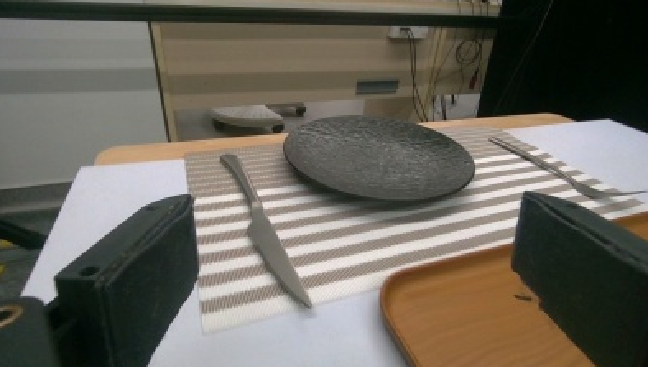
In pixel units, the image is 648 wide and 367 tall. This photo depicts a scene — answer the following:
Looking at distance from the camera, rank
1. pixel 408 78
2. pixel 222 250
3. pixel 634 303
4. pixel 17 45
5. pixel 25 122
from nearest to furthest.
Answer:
1. pixel 634 303
2. pixel 222 250
3. pixel 17 45
4. pixel 25 122
5. pixel 408 78

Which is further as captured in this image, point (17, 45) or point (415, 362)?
point (17, 45)

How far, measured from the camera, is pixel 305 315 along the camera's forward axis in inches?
8.86

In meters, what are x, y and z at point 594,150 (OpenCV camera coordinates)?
(0.379, -0.046, 0.502)

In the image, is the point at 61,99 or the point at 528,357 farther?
the point at 61,99

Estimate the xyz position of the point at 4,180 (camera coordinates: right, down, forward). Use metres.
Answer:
(-1.130, -0.012, 1.233)

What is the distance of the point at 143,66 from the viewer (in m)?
1.22

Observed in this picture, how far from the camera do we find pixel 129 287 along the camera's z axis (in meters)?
0.06

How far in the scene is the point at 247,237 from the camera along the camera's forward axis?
28.6cm

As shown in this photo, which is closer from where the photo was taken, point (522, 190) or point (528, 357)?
point (528, 357)

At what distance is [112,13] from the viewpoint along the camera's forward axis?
0.89 meters

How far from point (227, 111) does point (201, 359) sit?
188.7 cm

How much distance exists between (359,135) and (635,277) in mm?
398

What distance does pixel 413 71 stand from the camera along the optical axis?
63.90 inches

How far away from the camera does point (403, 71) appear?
63.39 inches

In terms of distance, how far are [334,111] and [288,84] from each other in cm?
90.6

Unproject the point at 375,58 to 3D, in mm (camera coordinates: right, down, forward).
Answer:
(222, -535, 1535)

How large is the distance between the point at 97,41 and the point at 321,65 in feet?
2.61

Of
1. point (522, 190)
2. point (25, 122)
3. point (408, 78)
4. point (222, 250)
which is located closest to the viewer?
point (222, 250)

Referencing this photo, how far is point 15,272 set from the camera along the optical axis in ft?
3.36

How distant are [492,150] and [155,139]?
48.91 inches

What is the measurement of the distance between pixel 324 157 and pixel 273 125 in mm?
1603

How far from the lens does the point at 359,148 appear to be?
428mm
